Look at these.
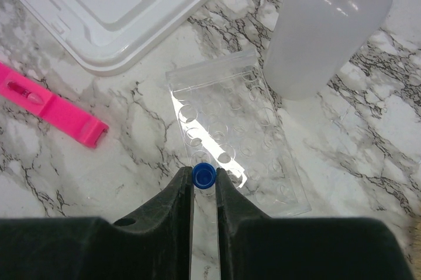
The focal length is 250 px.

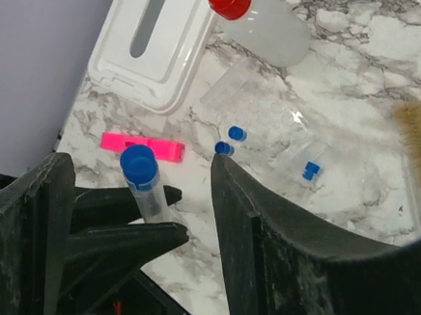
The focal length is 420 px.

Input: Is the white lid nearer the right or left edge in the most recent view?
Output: left
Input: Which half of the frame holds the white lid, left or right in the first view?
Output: left
